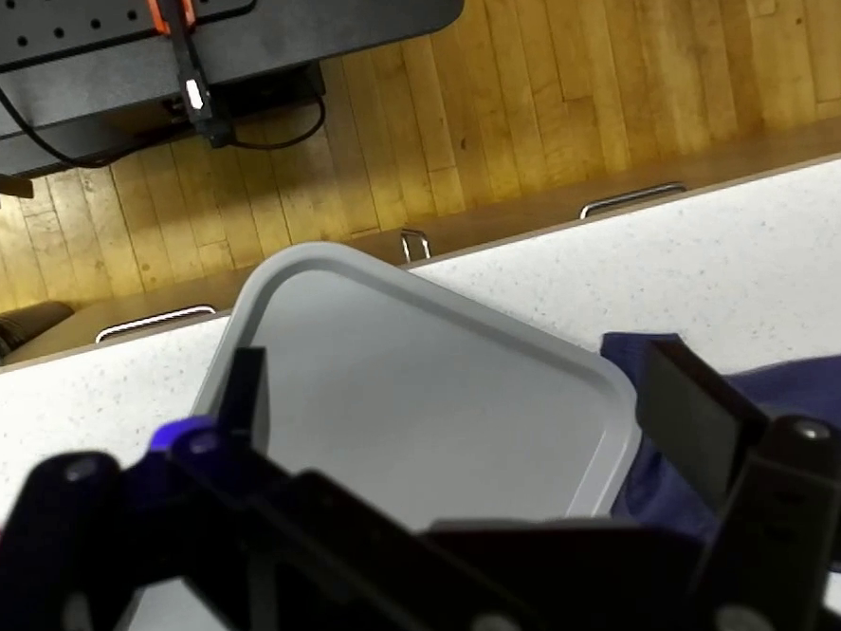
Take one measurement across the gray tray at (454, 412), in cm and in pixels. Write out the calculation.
Physical span ≈ 30.4 cm
Opposite edges: (230, 322), (617, 491)
Apparent span = sqrt((617 - 230)^2 + (491 - 322)^2) = 422 px
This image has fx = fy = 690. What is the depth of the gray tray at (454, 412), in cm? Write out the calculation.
Depth = focal length * physical span / apparent span = 690 * 30.4 / 422 = 49.7 cm
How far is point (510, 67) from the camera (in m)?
1.371
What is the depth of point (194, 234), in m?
1.341
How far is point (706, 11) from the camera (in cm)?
140.6
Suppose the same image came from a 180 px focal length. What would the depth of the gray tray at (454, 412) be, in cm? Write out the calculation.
Depth = focal length * physical span / apparent span = 180 * 30.4 / 422 = 13.0 cm
